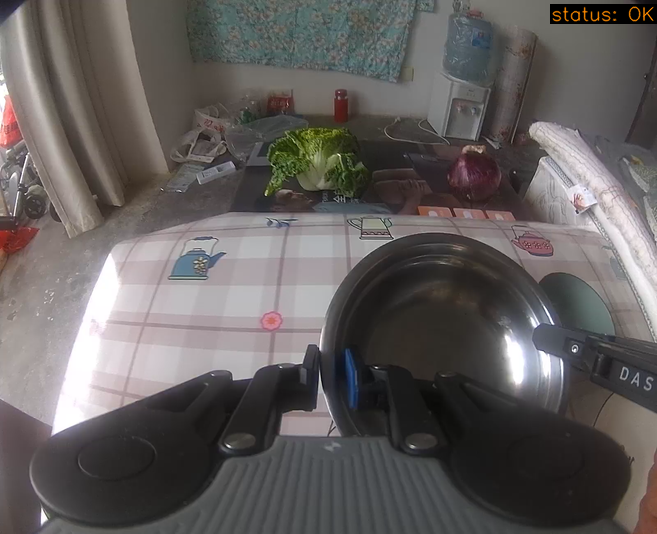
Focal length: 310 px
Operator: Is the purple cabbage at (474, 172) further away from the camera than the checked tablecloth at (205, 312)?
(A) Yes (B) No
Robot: A
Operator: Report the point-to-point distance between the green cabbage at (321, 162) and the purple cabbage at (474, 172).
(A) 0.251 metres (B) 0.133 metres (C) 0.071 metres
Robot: A
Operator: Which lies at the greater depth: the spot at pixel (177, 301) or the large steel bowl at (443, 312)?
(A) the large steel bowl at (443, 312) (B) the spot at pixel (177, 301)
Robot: B
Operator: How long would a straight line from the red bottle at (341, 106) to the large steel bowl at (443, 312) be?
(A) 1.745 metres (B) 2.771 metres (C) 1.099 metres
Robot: A
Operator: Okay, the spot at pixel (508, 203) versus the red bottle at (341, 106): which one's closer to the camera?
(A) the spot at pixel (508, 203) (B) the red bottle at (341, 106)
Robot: A
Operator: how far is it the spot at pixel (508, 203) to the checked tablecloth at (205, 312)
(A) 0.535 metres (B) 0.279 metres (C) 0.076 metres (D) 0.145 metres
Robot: A
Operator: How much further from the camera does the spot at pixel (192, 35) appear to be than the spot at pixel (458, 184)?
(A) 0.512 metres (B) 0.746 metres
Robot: B
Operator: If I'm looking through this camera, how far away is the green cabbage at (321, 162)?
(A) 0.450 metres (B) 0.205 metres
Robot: A
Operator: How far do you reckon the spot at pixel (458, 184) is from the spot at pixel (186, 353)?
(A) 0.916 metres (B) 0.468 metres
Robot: B
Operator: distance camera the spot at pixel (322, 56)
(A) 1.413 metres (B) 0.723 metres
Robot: A
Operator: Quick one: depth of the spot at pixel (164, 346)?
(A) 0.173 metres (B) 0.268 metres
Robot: B
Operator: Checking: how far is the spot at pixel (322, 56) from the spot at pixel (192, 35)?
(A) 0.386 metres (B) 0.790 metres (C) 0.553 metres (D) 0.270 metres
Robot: B
